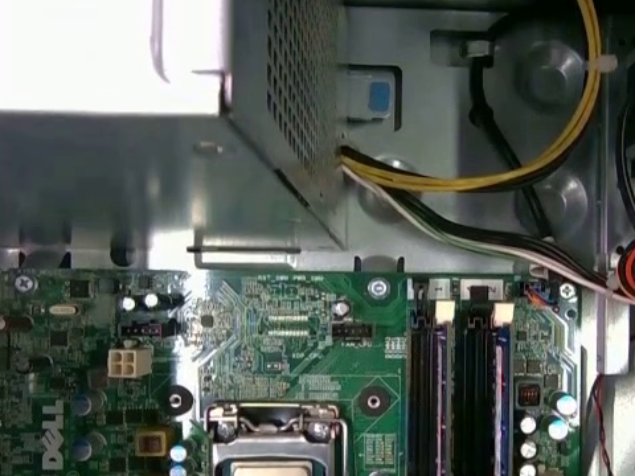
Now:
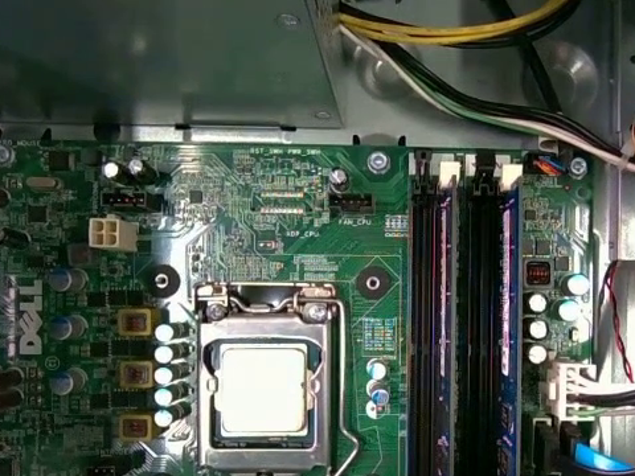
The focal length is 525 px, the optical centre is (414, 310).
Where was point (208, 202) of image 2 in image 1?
[218, 327]
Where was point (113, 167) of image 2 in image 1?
[129, 302]
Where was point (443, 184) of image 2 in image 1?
[439, 321]
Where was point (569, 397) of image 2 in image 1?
out of view
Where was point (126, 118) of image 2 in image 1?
[141, 241]
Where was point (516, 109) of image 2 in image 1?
[510, 237]
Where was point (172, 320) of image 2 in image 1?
[185, 437]
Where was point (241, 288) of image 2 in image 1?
[250, 409]
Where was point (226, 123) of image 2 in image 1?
[235, 249]
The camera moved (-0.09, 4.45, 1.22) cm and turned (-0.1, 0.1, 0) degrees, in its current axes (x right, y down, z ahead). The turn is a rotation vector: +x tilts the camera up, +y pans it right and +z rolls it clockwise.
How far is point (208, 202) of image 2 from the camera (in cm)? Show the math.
Same point in image 1: (218, 327)
Lens distortion: small
With the camera's turn undone = (218, 327) rotated by (0.1, -0.1, 0) degrees = (217, 326)
Shift in y = 326 - 202 = 124 px
Pixels from centre = 326 - 310 = 16 px
Depth = (focal length × move down - pixels from centre × move ahead) / shift = (525 × 4.45 - 16 × 1.22) / 124 = (2336.25 - 19.52) / 124 = 2316.73 / 124 = 18.7 cm
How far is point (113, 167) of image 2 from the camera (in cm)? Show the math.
Same point in image 1: (129, 302)
Lens distortion: small
With the camera's turn undone = (129, 302) rotated by (0.1, -0.1, 0) degrees = (128, 301)
Shift in y = 301 - 167 = 134 px
Pixels from centre = 301 - 310 = -9 px
Depth = (focal length × move down - pixels from centre × move ahead) / shift = (525 × 4.45 - (-9) × 1.22) / 134 = (2336.25 - (-10.98)) / 134 = 2347.23 / 134 = 17.5 cm
